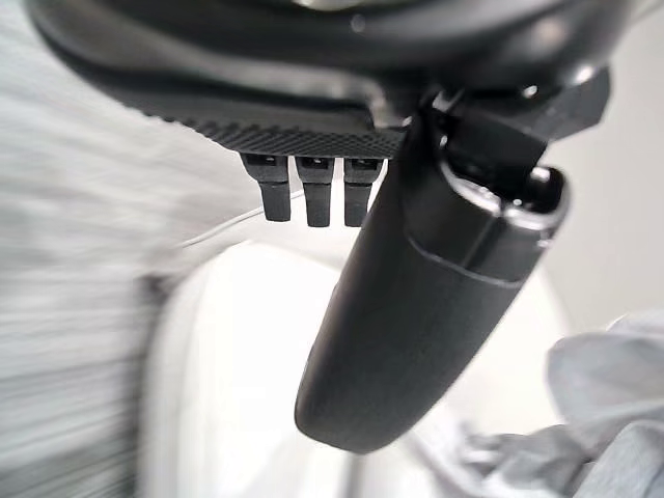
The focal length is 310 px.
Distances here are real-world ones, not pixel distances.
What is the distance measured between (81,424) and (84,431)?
1.2 cm

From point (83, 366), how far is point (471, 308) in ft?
2.32

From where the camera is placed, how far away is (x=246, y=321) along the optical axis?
16.35 inches

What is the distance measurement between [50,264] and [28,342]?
13.4 cm

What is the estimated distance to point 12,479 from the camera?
0.44m

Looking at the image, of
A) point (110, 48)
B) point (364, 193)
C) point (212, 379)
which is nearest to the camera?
point (110, 48)

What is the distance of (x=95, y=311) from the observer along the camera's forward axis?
58.1 centimetres

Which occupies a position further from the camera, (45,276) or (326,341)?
(45,276)

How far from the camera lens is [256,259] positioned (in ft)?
1.53

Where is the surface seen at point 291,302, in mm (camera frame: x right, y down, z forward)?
(-79, 58, 449)

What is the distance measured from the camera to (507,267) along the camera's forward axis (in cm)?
5.2

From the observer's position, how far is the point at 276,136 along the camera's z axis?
0.07 meters

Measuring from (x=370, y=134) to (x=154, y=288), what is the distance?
740 mm

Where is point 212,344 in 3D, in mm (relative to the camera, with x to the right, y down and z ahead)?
(-174, 108, 410)

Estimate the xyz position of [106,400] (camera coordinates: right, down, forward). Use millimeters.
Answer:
(-427, 247, 561)

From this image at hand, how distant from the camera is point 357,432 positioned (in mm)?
82

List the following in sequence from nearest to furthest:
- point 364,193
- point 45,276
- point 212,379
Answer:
1. point 364,193
2. point 212,379
3. point 45,276

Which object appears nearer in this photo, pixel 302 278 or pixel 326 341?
pixel 326 341

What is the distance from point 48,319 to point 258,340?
15.89 inches

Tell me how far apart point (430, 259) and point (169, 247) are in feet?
2.59

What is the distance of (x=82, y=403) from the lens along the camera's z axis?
53.5 centimetres

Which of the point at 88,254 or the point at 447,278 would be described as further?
the point at 88,254

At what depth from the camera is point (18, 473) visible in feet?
1.46
